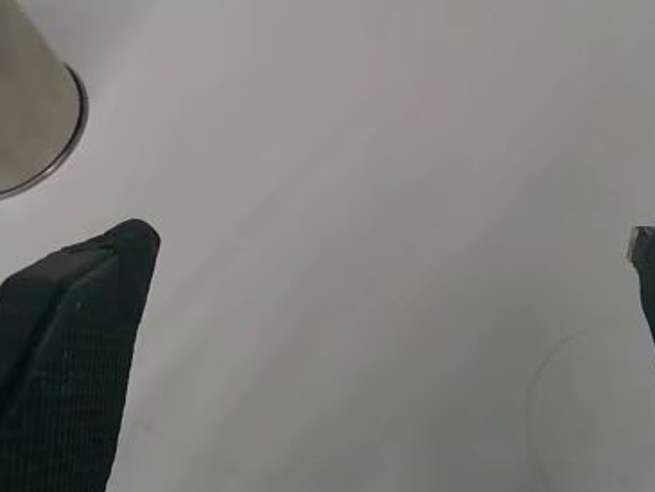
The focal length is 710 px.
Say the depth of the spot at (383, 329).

0.197 m

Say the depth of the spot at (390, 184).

0.217 m

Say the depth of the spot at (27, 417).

0.065 m

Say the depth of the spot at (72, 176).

0.232 m

